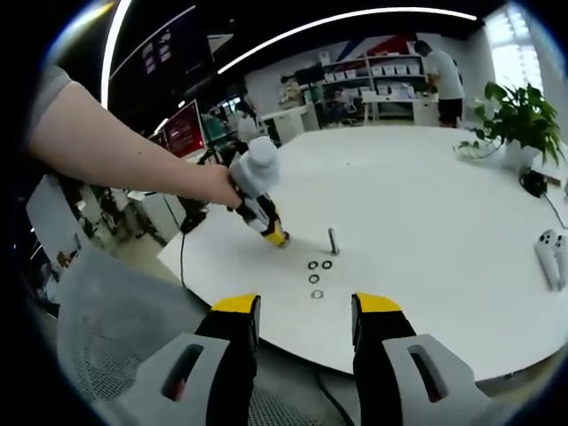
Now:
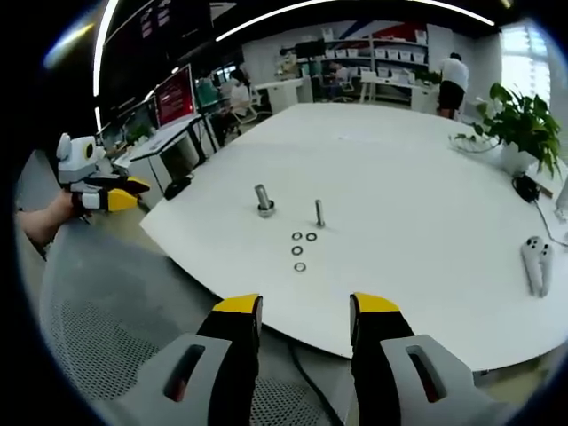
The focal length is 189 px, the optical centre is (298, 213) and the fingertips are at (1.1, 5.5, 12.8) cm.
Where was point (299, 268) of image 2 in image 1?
[316, 295]
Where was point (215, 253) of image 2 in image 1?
[233, 284]
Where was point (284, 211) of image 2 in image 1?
[299, 241]
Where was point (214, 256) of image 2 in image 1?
[233, 288]
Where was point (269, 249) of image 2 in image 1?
[286, 279]
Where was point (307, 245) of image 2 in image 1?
[323, 273]
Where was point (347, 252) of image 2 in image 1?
[363, 276]
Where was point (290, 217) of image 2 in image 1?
[305, 247]
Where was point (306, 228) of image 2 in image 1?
[321, 257]
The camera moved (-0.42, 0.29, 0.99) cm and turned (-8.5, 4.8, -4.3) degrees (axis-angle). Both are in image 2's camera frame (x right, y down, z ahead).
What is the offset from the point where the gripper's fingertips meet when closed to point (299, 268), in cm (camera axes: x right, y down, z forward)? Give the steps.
Same point in image 1: (316, 295)
Lens distortion: small
Corrected for the turn = (316, 295) rotated by (8.5, -4.8, 4.3) degrees = (295, 264)
Shift in x = 295 − 299 = -4 px, too small to triangulate
Depth by eye ≈ 28.3 cm
Right of the camera ≈ 0.1 cm
Down from the camera ≈ 8.5 cm
Offset = (right, down, depth) − fingertips = (0.1, 8.5, 28.3) − (1.1, 5.5, 12.8) = (-1.0, 3.0, 15.5) cm
Is that point where the fingertips would close? no
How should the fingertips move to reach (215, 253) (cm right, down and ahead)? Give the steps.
Same point in image 1: (233, 284)
Lens distortion: small
Corrected for the turn = (233, 284) rotated by (8.5, -4.8, 4.3) degrees = (214, 250)
Shift in y = 250 − 253 = -3 px, too small to triangulate
Depth by eye ≈ 33.0 cm
Right of the camera ≈ -15.9 cm
Down from the camera ≈ 7.7 cm
Offset = (right, down, depth) − fingertips = (-15.9, 7.7, 33.0) − (1.1, 5.5, 12.8) = (-17.0, 2.2, 20.2) cm
Is that point where the fingertips would close? no
